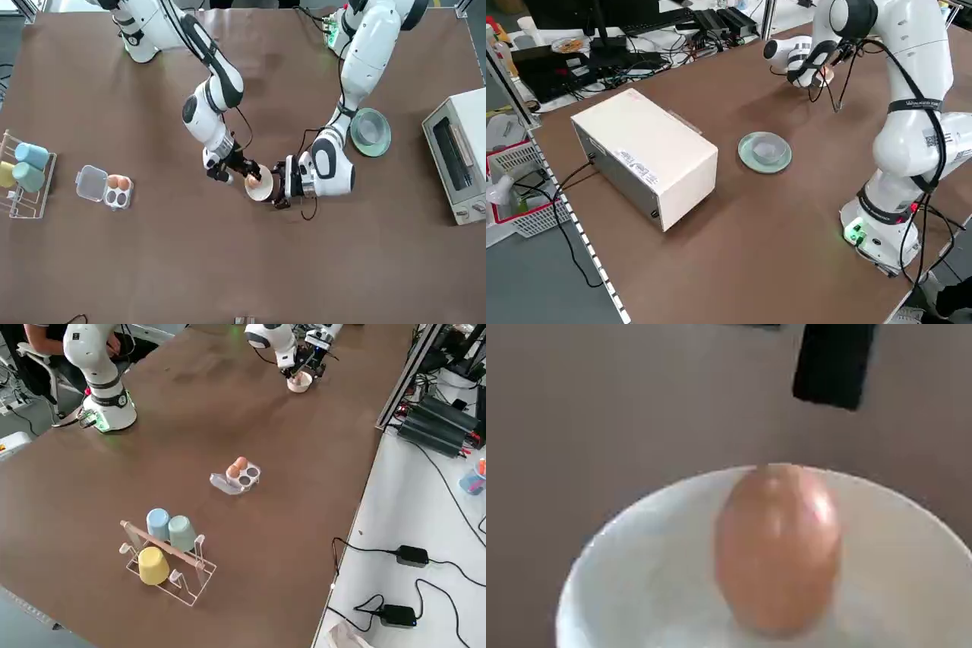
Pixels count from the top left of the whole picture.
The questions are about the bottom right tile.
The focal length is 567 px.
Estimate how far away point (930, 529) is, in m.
0.177
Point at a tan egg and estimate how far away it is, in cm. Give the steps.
Location: (777, 547)
Opposite edges: (777, 464), (777, 638)
Size in pixels = 638 - 464 = 174 px
Real size: about 5.8 cm
Depth = focal length * real size / size in pixels = 567 * 5.8 / 174 = 18.9 cm
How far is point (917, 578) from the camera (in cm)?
18.3
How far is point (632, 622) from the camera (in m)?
0.175
